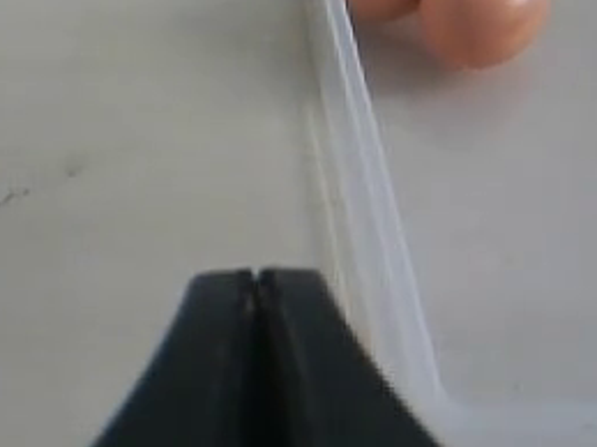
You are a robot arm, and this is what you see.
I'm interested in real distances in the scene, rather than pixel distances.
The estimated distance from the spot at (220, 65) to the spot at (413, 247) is 0.109 metres.
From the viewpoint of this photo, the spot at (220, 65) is 0.415 metres away.
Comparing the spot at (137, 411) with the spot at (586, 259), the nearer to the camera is the spot at (137, 411).
